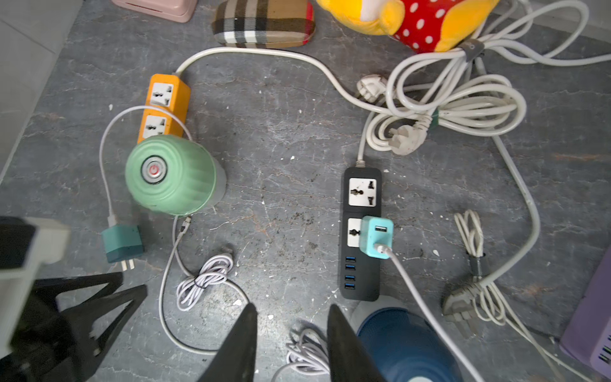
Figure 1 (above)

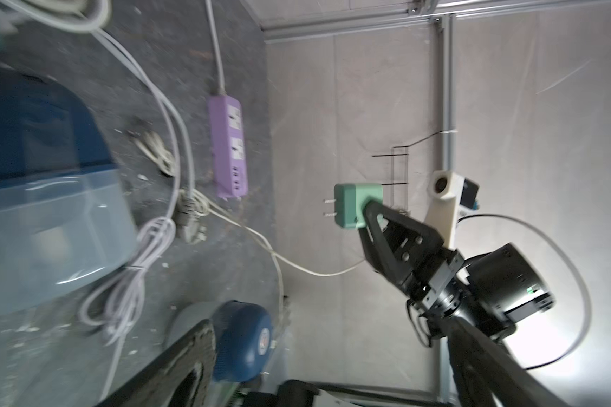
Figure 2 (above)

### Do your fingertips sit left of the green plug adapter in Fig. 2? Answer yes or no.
yes

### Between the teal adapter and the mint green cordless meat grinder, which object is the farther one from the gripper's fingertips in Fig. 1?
the mint green cordless meat grinder

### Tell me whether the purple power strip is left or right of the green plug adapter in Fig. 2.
left

